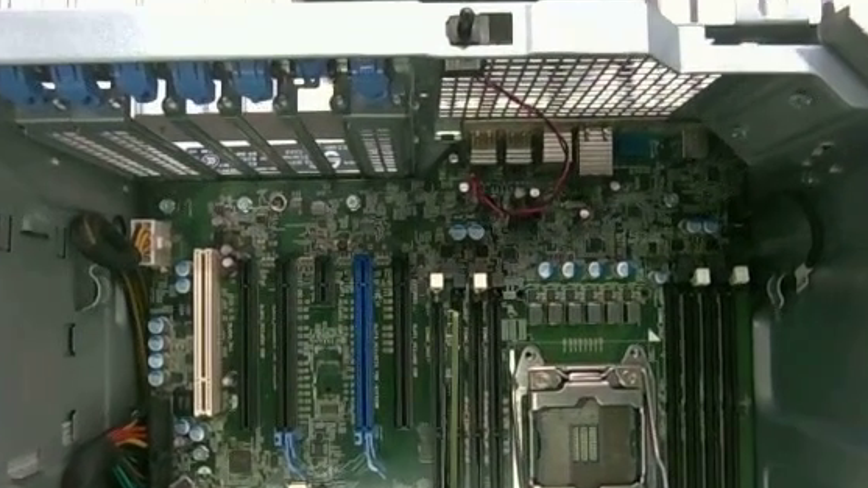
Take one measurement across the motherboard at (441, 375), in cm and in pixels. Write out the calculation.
Real span ≈ 31.7 cm
Opposite edges: (152, 385), (750, 366)
Span in pixels = √((750 - 152)² + (385 - 366)²) = 598 px
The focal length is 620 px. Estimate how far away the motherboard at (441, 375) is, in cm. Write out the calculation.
Depth = focal length × real span / span in pixels = 620 × 31.7 / 598 = 32.9 cm
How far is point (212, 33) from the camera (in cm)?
18.0
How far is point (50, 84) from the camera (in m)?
0.220
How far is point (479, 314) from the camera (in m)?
0.326
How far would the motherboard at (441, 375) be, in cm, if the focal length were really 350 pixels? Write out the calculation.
Depth = focal length × real span / span in pixels = 350 × 31.7 / 598 = 18.6 cm
